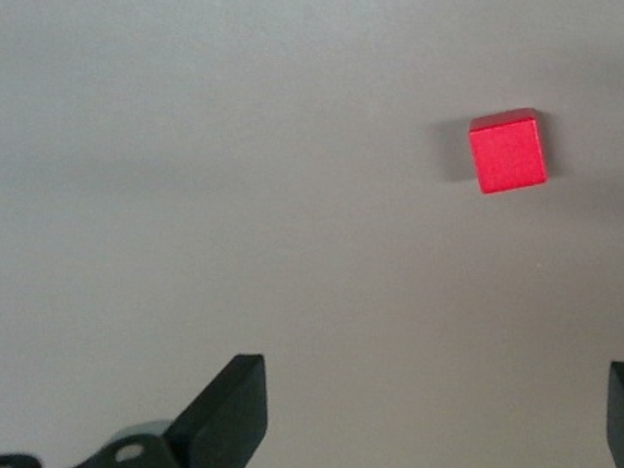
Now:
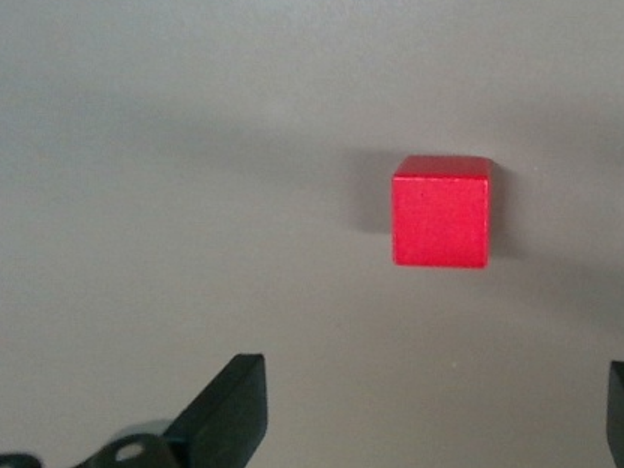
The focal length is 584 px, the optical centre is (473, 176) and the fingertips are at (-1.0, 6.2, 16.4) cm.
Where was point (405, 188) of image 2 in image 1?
[479, 138]
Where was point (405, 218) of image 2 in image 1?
[483, 159]
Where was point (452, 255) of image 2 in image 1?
[521, 178]
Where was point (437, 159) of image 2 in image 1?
[495, 116]
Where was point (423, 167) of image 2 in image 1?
[488, 122]
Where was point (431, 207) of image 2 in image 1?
[499, 148]
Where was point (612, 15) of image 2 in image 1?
out of view
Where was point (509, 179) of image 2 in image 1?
[549, 119]
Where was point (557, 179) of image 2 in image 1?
[583, 110]
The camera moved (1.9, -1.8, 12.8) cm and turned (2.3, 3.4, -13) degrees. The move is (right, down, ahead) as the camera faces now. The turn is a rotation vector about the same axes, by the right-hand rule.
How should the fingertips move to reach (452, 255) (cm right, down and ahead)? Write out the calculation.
In image 1: (521, 178)
Lens distortion: small
Without the rotation = (521, 178) rotated by (-2.3, -3.4, 13) degrees = (482, 208)
Parallax in y = 208 − 255 = -47 px
Pixels from centre = 208 − 176 = 32 px
Depth = (focal length × move down − pixels from centre × move ahead) ÷ parallax = (584 × (-1.8) − 32 × 12.8) ÷ (-47) = (-1051.2 − 409.6) ÷ (-47) = -1460.8 ÷ (-47) = 31.1 cm
Right of the camera = (x − centre x) × depth ÷ focal length = (452 − 473) × 31.1 ÷ 584 = -1.1 cm
Down from the camera = (y − centre y) × depth ÷ focal length = (255 − 176) × 31.1 ÷ 584 = 4.2 cm
From the fingertips = (right, down, depth) − fingertips = (-1.1, 4.2, 31.1) − (-1.0, 6.2, 16.4) = (-0.1, -2.0, 14.7) cm
Between the fingers? no
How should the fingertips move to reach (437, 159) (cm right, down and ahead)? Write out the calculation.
In image 1: (495, 116)
Lens distortion: small
Without the rotation = (495, 116) rotated by (-2.3, -3.4, 13) degrees = (471, 142)
Parallax in x = 471 − 437 = 34 px
Pixels from centre = 471 − 473 = -2 px
Depth = (focal length × move right − pixels from centre × move ahead) ÷ parallax = (584 × 1.9 − (-2) × 12.8) ÷ 34 = (1109.6 − (-25.6)) ÷ 34 = 1135.2 ÷ 34 = 33.4 cm
Right of the camera = (x − centre x) × depth ÷ focal length = (437 − 473) × 33.4 ÷ 584 = -2.1 cm
Down from the camera = (y − centre y) × depth ÷ focal length = (159 − 176) × 33.4 ÷ 584 = -1.0 cm
From the fingertips = (right, down, depth) − fingertips = (-2.1, -1.0, 33.4) − (-1.0, 6.2, 16.4) = (-1.1, -7.2, 17.0) cm
Between the fingers? no
